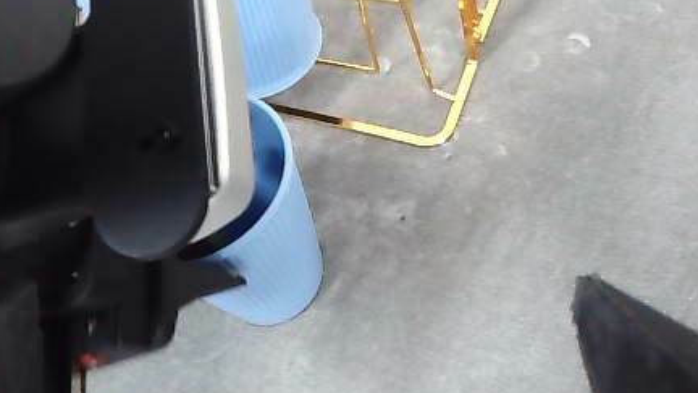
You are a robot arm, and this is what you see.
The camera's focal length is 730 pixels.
1. Sideways distance, fingertips to the cup at x=277, y=227? In millimetres, please. Just the number. Count left as positive.
11
2. Guess how far the cup at x=277, y=227 is from the lens. In millimetres, please. Just the number.
283
